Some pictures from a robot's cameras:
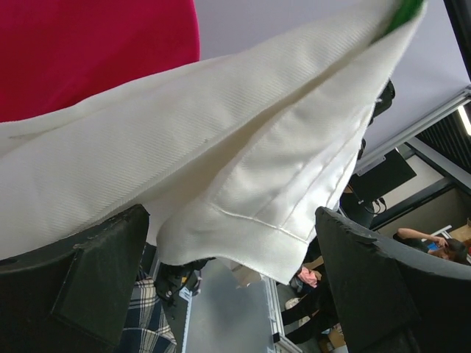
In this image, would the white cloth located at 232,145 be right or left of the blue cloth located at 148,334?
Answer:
right
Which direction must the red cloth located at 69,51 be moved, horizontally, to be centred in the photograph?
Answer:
right
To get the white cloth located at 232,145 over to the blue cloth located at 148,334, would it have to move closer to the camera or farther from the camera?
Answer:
farther
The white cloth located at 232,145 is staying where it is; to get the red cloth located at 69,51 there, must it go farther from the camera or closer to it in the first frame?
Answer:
closer
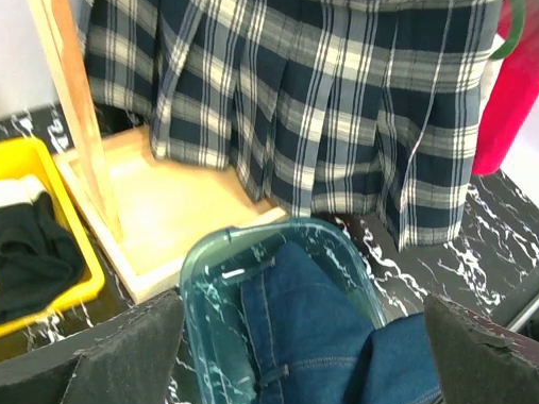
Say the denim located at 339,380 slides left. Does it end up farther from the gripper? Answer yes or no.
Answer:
No
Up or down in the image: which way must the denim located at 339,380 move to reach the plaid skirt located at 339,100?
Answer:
up
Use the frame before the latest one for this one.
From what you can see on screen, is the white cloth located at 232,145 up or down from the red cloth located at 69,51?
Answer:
down
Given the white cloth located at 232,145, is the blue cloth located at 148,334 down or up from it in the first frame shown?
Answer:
down
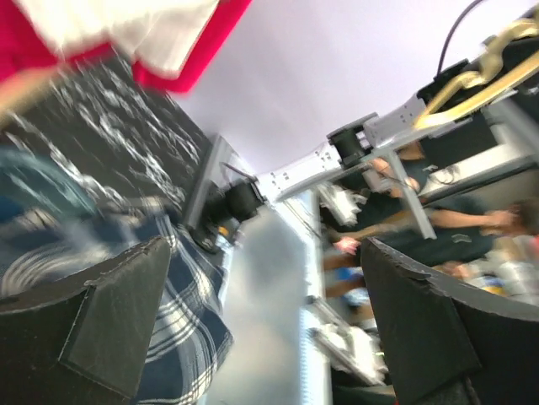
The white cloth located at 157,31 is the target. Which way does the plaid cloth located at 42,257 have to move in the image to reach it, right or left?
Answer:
right
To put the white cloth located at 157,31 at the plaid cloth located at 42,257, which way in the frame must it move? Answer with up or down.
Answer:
down
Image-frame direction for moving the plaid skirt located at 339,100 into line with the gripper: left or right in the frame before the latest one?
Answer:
left
